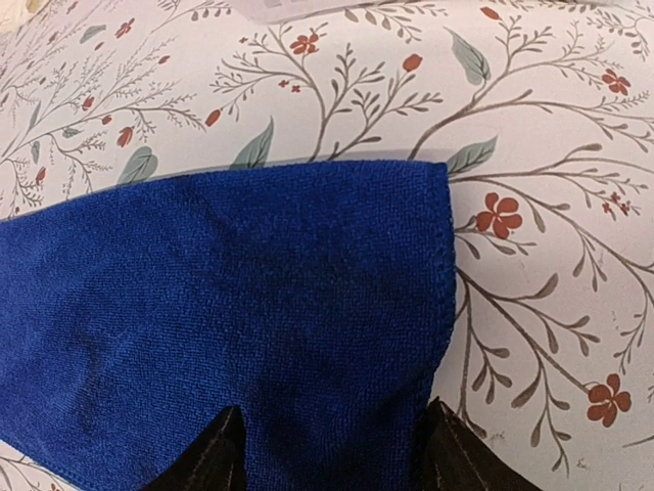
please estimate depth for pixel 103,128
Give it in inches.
6.0 inches, roughly.
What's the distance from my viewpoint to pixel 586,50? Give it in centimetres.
Pixel 586,50 sits about 10.8 centimetres away.
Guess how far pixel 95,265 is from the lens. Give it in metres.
The camera is 0.128 metres from pixel 95,265.
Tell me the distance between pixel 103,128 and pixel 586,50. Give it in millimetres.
239 millimetres or so.
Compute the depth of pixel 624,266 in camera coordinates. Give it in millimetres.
90 millimetres from the camera.
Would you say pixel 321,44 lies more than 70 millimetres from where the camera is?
Yes.
